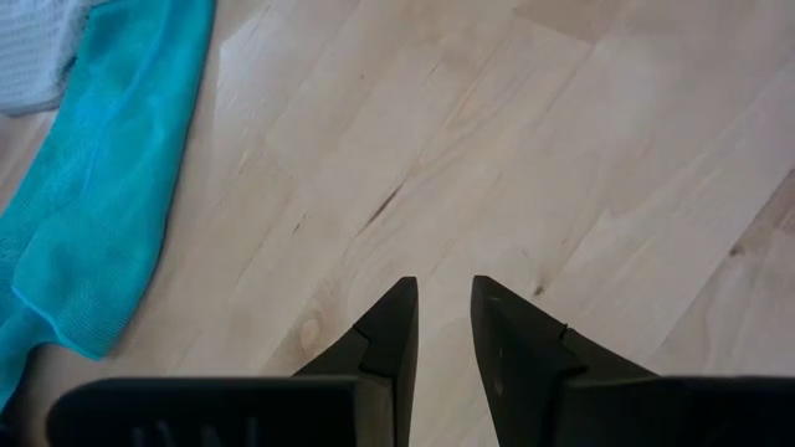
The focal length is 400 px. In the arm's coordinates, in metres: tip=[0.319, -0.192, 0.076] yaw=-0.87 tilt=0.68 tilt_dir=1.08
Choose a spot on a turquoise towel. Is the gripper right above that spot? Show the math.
Turquoise towel: at (83, 216)
Going straight down, the gripper lands at: (474, 315)
Offset right in the picture ~ -0.251 m
Offset up in the picture ~ 0.067 m
Picture right, in the arm's axes = (cos(yaw), sin(yaw)) = (cos(-0.87), sin(-0.87)) = (0.645, -0.764)
Picture up, in the arm's axes = (-sin(yaw), cos(yaw)) = (0.764, 0.645)
Move = offset right * picture right + offset up * picture up = -0.251 * (0.645, -0.764) + 0.067 * (0.764, 0.645) = (-0.111, 0.235) m
Goal = tip + move = (0.319, -0.192) + (-0.111, 0.235) = (0.208, 0.043) m
Distance to move = sqrt((-0.111)**2 + 0.235**2) = 0.260 m
Lined up (within 0.02 m)? 0.260 >= 0.02, so no
